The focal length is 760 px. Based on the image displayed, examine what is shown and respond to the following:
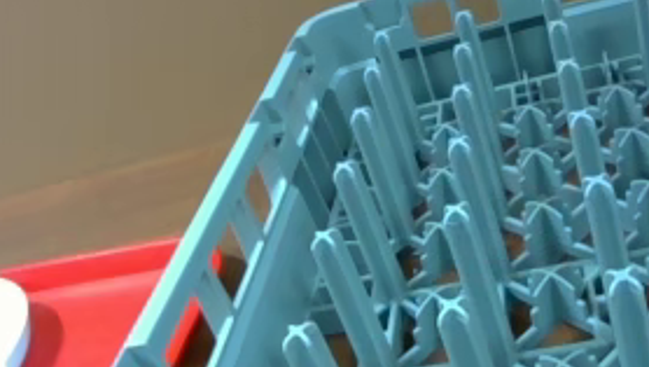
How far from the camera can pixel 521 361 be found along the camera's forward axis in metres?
0.31

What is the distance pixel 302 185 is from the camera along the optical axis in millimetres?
444

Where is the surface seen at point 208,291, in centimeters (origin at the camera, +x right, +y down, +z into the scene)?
(-4.5, 4.3, 31.4)

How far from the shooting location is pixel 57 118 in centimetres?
67.6

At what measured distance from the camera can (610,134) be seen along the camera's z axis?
0.43 meters

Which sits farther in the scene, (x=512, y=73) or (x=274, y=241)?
(x=512, y=73)

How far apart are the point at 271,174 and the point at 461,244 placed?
0.14 m

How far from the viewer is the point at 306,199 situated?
44.9 cm

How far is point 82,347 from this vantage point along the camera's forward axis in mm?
463

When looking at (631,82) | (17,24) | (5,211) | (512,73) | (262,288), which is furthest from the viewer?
(5,211)

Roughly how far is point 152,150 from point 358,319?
1.350 ft

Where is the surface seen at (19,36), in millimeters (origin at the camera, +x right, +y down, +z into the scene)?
(-245, -120, 641)

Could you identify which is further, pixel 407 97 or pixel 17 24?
pixel 17 24

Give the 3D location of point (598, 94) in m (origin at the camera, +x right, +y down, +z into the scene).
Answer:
(0.166, -0.053, 0.441)

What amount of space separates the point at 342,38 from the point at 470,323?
0.32m

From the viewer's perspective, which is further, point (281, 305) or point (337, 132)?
point (337, 132)

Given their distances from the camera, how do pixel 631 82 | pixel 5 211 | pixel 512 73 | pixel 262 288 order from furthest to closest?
pixel 5 211, pixel 512 73, pixel 631 82, pixel 262 288

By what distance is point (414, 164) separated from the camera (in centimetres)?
45.0

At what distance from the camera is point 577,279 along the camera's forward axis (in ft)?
1.12

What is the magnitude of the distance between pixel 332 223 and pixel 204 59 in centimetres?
24.4

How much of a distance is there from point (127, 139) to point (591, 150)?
434mm

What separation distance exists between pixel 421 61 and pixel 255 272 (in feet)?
0.76

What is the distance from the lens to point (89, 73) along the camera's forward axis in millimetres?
649
